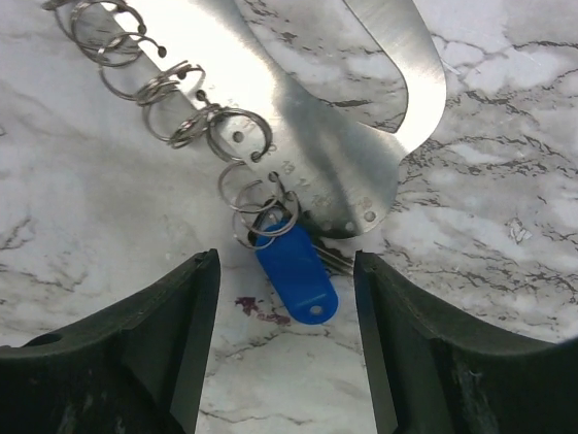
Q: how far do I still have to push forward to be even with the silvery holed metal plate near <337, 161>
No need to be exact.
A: 3cm
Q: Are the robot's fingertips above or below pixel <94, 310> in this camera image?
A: above
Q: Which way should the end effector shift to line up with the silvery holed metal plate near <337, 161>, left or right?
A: right
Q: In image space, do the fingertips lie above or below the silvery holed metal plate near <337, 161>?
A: below
